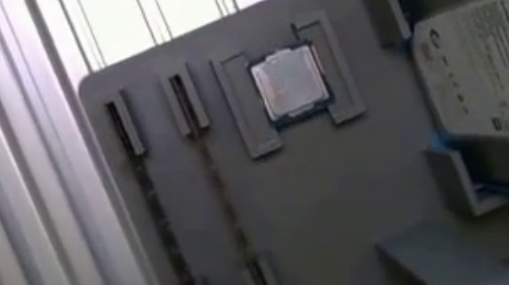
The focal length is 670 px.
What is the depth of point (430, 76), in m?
0.335
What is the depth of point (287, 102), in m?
0.345
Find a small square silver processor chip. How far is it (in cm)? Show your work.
Pixel: (287, 76)
Edges: (277, 50), (302, 113)
Apparent size = sqrt((302 - 277)**2 + (113 - 50)**2) = 68 px
Real size ~ 3.5 cm
Depth = focal length * real size / apparent size = 670 * 3.5 / 68 = 34.5 cm
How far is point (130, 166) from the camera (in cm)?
35.7
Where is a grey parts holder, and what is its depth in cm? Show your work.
Pixel: (263, 174)
Edges: (147, 252), (431, 128)
Apparent size = sqrt((431 - 147)**2 + (252 - 128)**2) = 310 px
Real size ~ 16.7 cm
Depth = focal length * real size / apparent size = 670 * 16.7 / 310 = 36.1 cm
